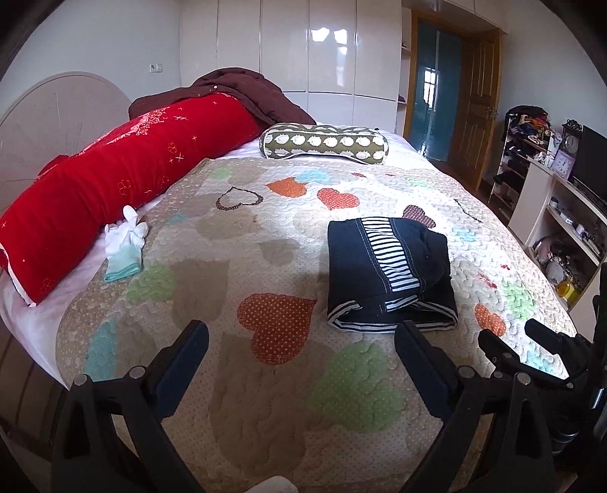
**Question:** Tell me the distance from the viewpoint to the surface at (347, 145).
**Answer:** Roughly 65.8 centimetres from the viewpoint.

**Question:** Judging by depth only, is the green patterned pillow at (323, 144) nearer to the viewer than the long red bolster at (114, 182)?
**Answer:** Nope.

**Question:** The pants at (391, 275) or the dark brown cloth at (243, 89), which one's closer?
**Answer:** The pants is nearer the lens.

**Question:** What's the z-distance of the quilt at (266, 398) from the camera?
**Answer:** 18.4 centimetres, roughly.

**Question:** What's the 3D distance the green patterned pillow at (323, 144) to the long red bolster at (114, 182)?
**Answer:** Roughly 59.0 centimetres.

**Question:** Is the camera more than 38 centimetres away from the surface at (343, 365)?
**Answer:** Nope.

